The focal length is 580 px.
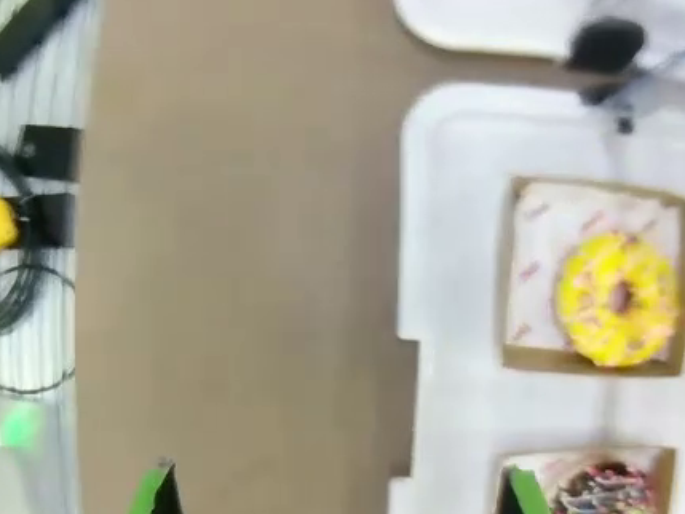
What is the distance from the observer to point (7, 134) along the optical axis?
23.05 inches

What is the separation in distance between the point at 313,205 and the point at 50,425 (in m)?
0.40

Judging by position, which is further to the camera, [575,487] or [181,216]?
[181,216]

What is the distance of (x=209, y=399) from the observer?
416mm

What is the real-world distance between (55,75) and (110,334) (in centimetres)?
35.4

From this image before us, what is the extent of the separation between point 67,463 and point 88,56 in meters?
0.46

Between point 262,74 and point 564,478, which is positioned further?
point 262,74

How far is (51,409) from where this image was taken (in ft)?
1.86

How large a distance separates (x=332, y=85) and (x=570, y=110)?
0.18 m

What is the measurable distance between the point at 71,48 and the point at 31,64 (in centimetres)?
5.6

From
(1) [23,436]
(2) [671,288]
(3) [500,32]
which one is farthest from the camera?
(1) [23,436]

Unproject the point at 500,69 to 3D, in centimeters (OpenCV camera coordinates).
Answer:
(12.1, -14.5, 41.7)

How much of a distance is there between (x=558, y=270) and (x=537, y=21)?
19.1 centimetres

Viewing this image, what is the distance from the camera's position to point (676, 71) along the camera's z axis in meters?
0.39

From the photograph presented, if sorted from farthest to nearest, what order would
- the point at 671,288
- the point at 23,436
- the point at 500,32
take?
the point at 23,436
the point at 500,32
the point at 671,288

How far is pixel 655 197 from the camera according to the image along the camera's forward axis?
384 millimetres

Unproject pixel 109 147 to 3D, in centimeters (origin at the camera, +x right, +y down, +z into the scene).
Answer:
(-18.4, -9.0, 43.0)

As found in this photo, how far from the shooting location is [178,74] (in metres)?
0.43

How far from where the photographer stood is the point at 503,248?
40.2 centimetres

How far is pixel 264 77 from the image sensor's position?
42.7 centimetres

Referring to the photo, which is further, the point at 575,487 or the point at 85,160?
the point at 85,160

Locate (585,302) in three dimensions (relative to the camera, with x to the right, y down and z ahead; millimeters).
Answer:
(165, 28, 369)

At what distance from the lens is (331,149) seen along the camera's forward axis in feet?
1.38
